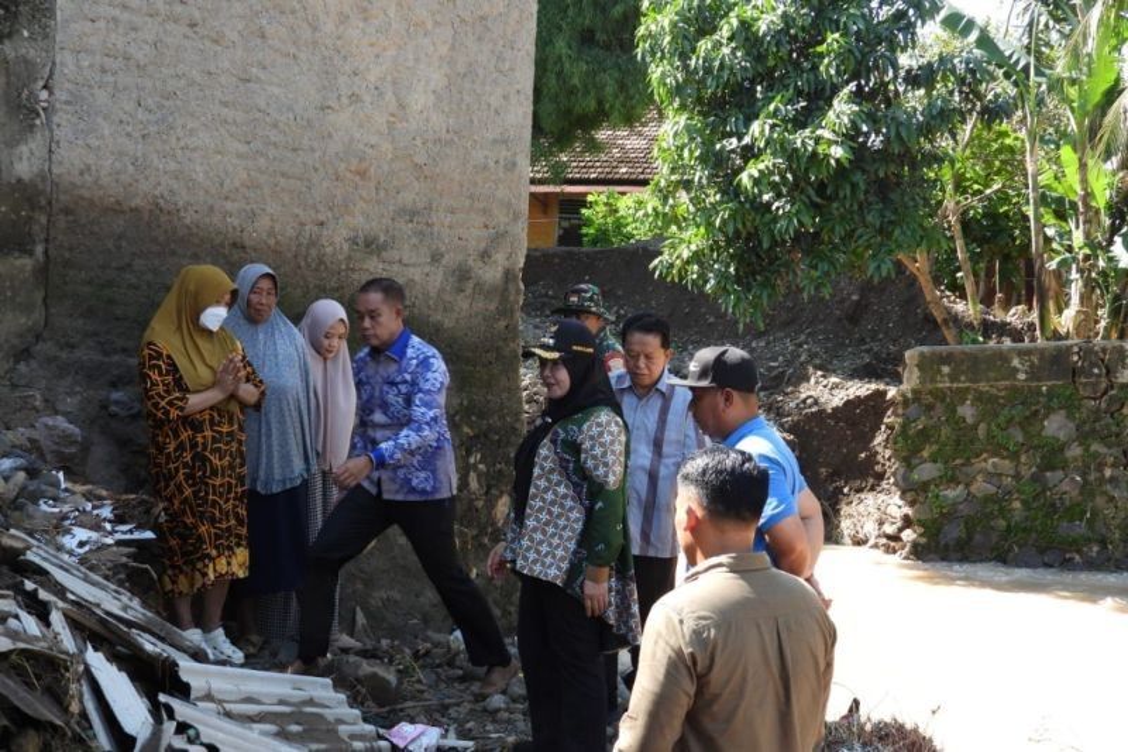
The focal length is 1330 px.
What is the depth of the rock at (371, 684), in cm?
530.9
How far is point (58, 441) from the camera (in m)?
5.176
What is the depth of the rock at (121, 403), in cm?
546.9
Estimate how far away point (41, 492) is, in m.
4.598
